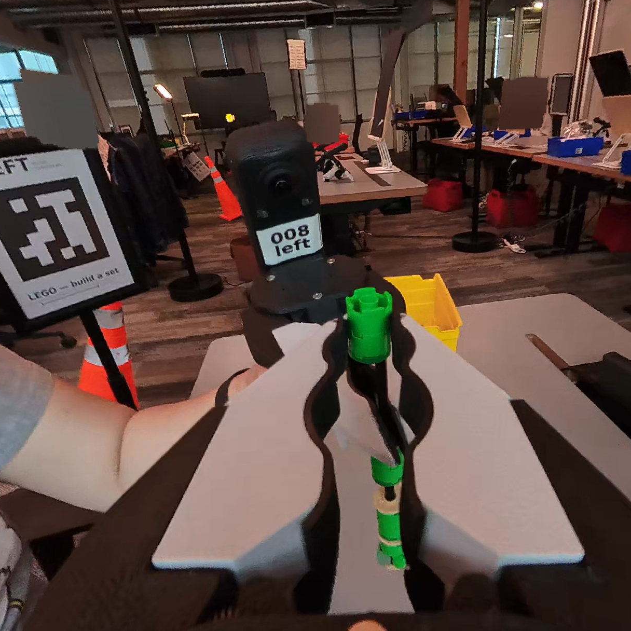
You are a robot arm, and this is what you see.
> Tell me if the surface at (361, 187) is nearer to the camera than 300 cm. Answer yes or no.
yes
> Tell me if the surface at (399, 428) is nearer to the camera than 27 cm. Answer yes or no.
yes
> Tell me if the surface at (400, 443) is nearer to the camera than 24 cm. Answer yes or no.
yes
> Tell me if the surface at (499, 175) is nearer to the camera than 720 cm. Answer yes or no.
yes
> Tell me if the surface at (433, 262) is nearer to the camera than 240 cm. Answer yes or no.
no
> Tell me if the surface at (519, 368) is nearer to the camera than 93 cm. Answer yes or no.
yes
